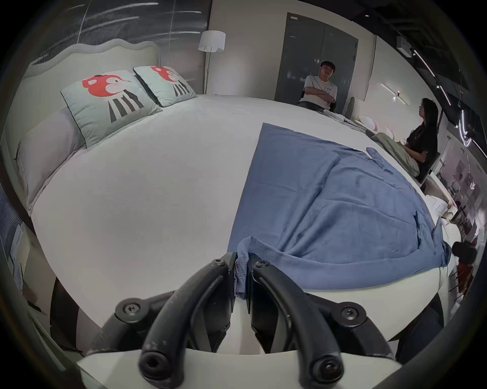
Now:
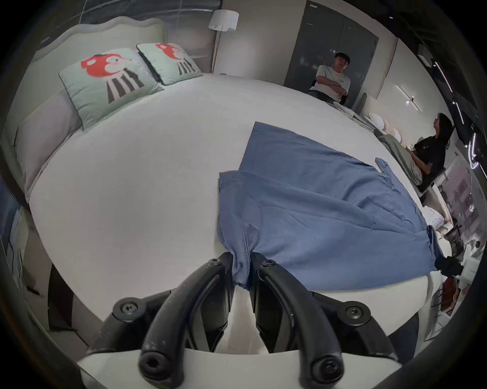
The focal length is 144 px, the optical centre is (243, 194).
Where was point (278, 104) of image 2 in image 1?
[273, 117]
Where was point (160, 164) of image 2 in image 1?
[169, 173]
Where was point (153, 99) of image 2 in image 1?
[153, 119]
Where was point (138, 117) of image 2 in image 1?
[142, 135]
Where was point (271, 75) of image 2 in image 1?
[262, 92]
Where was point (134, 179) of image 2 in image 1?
[143, 188]
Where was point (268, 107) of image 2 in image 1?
[264, 119]
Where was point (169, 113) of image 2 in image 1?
[172, 130]
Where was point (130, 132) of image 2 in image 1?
[135, 148]
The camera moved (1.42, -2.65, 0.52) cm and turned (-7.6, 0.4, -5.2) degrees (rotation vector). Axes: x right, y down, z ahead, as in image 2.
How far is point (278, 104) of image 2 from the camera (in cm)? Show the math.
In image 1: (273, 117)
Lens distortion: too large to triangulate
Depth by eye ≈ 50.5 cm
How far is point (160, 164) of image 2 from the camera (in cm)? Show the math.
In image 1: (169, 173)
Lens distortion: too large to triangulate
Depth by eye ≈ 20.9 cm
